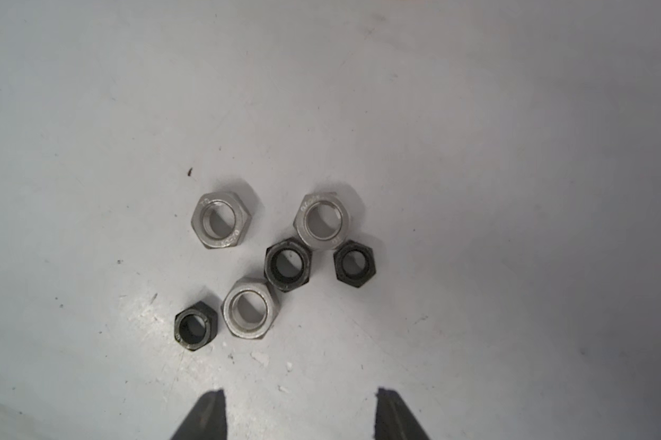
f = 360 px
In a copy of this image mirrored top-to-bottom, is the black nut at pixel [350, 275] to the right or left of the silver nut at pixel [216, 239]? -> right
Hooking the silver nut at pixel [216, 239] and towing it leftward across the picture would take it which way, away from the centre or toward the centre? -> away from the centre
